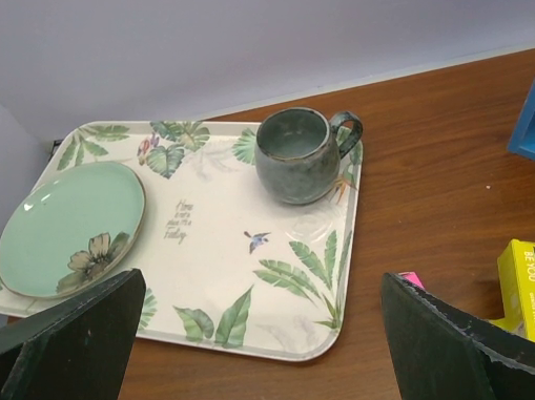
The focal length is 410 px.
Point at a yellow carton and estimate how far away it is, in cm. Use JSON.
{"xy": [530, 290], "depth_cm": 32.4}
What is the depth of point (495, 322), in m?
0.370
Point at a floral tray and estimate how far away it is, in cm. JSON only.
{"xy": [245, 270], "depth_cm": 45.4}
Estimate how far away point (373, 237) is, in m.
0.457
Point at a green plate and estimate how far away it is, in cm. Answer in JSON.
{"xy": [71, 230], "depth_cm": 51.6}
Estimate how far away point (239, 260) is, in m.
0.462
